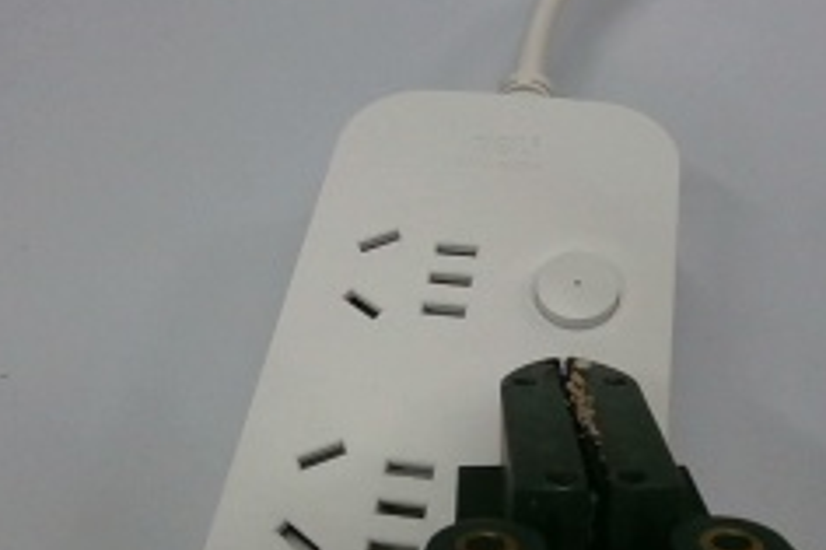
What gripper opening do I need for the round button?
Roughly 0.014 meters
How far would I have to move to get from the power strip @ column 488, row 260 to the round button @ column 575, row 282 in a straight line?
Roughly 0.016 meters
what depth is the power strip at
Roughly 0.134 meters
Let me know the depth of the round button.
Roughly 0.129 meters
